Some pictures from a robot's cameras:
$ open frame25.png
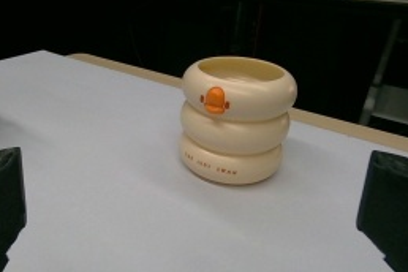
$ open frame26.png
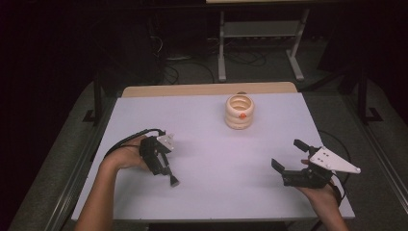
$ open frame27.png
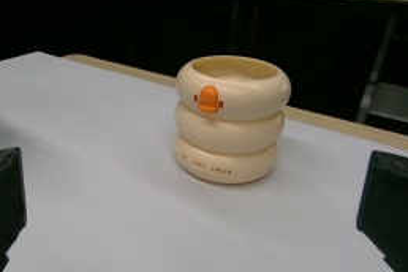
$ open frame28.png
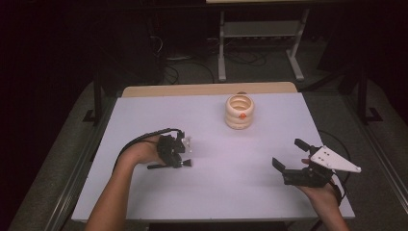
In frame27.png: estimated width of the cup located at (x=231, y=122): 9.5 centimeters
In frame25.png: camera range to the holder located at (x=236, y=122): 28.5 centimeters
